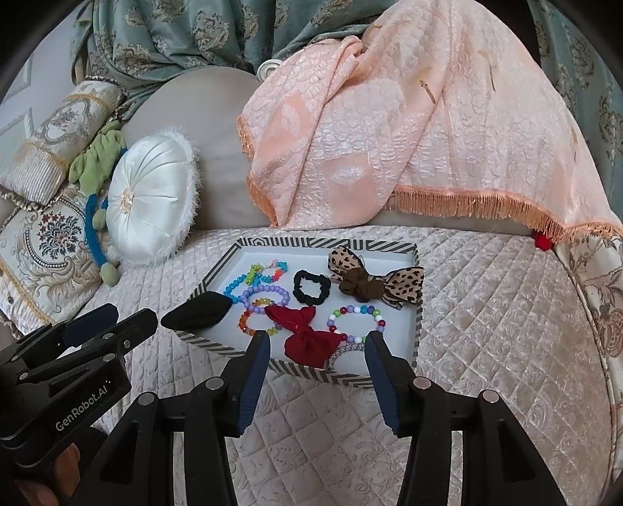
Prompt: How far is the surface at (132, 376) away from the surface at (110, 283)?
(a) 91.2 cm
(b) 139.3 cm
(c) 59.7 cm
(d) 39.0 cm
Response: d

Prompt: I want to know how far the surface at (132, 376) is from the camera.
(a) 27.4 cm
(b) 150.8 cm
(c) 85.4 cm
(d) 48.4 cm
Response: a

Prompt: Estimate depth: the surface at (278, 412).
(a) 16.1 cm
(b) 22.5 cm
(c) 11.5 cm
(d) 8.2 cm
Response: b

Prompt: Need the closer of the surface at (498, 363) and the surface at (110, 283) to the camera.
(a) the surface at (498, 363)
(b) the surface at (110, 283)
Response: a

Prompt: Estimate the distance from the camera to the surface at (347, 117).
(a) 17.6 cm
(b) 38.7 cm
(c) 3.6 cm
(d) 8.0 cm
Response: b

